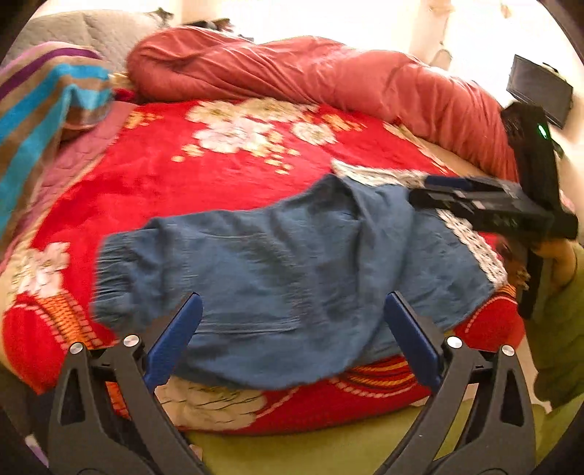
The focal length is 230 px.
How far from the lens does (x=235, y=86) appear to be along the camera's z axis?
56.9 cm

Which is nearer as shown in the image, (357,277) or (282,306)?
(282,306)

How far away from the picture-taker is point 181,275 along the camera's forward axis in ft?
0.53

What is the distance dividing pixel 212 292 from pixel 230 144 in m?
0.31

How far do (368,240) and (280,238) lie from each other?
97 millimetres

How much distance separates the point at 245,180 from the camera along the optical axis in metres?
0.32

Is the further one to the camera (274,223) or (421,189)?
(274,223)

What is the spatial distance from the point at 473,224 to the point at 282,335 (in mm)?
161

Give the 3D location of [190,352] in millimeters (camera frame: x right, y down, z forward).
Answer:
(-66, 78, 122)

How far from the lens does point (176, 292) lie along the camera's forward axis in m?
0.15

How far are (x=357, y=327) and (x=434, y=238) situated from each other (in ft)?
0.64

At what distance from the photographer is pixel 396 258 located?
0.23 metres

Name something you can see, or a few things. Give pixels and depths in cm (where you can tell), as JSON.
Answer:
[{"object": "black box", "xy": [540, 91]}, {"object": "red floral blanket", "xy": [183, 175], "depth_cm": 30.8}, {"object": "rolled coral quilt", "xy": [329, 80], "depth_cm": 55.3}]

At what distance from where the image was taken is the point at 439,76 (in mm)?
505

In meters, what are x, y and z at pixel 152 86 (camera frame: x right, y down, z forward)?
(-0.453, -0.481, 0.509)

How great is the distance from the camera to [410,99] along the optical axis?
0.59 meters

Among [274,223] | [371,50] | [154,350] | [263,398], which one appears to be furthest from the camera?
[371,50]

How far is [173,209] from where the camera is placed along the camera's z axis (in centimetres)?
25.9
